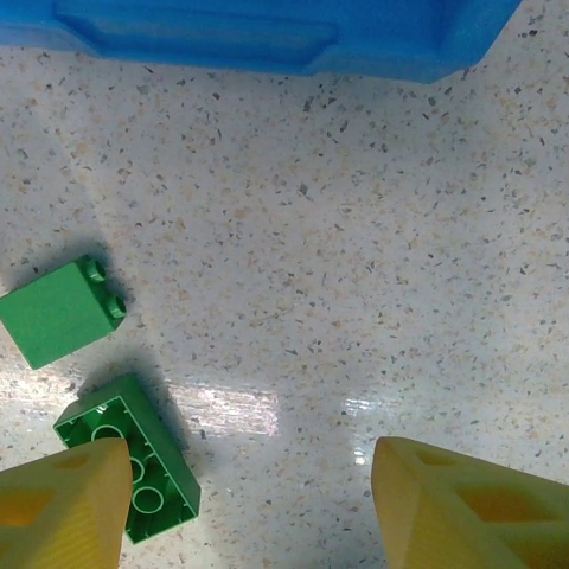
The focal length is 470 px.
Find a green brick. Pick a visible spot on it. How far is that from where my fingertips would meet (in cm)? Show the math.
Where the fingertips would meet: at (251, 461), depth ≈ 9.3 cm
Green brick: at (142, 455), depth ≈ 19.0 cm
Forward = object depth − fingertip depth = 19.0 − 9.3 = 9.7 cm
Right of the fingertips ≈ -4.3 cm
Down from the fingertips ≈ 3.4 cm
Total distance = √(forward² + right² + down²) = √(9.7² + (-4.3)² + 3.4²) = 11.1 cm
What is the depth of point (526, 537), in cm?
5.7
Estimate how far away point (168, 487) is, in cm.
20.7
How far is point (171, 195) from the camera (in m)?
0.183
